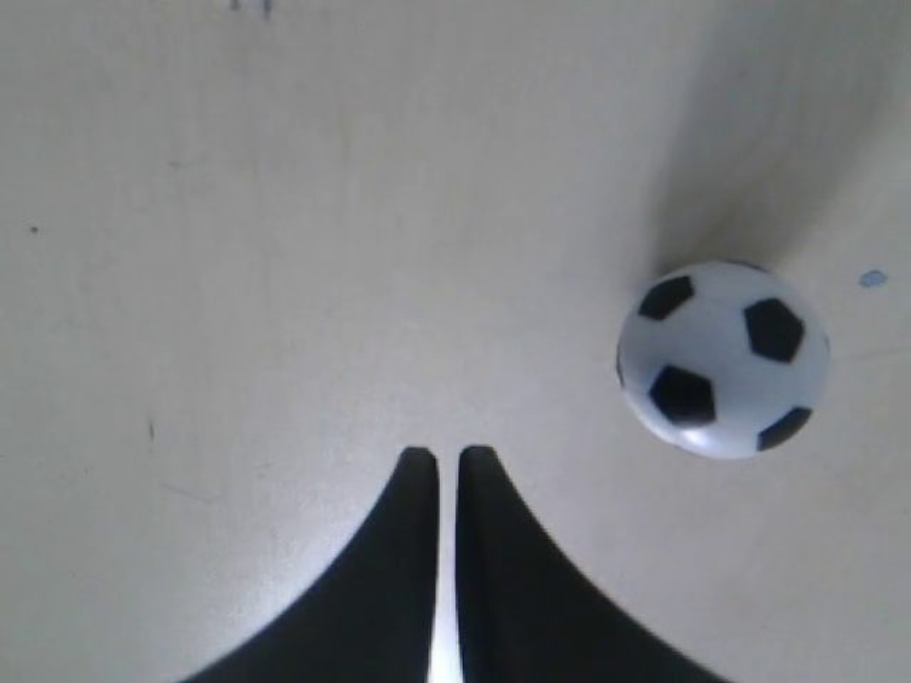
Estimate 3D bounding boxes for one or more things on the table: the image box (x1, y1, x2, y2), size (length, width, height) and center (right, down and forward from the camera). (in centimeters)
black and white ball: [616, 262, 830, 460]; [3.3, 2.4, 3.5]; [4.6, -0.1, 12.6] cm

